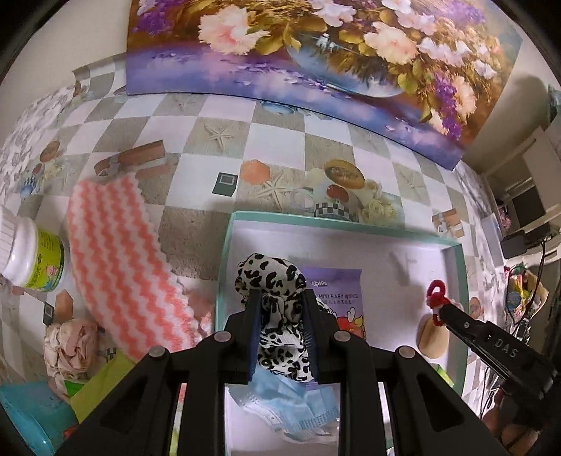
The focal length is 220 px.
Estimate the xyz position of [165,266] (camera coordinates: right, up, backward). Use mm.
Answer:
(-94, -21, -159)

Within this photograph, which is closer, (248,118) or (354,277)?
(354,277)

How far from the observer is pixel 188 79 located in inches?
8.26

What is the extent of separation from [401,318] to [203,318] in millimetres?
195

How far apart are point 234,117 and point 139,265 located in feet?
0.644

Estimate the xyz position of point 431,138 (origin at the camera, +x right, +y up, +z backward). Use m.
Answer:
(0.258, 0.174, -0.269)

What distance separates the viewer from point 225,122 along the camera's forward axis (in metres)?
0.222

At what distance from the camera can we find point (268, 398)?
0.126m

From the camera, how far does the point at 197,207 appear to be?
0.184m

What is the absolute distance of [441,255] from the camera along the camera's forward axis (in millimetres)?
235

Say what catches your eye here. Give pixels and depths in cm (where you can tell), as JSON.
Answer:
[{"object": "purple wipes pack", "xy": [336, 284], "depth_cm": 17.3}, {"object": "pink zigzag cloth", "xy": [119, 267], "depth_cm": 14.0}, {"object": "crumpled beige rag", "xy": [68, 347]}, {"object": "white-capped bottle", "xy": [28, 253]}, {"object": "blue face mask", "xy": [298, 403], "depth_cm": 12.9}, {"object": "leopard scrunchie", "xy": [271, 281], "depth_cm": 11.7}]

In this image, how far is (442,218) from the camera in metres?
0.259

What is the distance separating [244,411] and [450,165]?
19.52 inches

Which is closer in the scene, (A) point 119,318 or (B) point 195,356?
(B) point 195,356

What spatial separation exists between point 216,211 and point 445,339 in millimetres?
297

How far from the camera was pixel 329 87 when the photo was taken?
22.7 centimetres

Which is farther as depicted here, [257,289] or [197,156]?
[197,156]

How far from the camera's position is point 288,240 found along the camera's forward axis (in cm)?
18.9
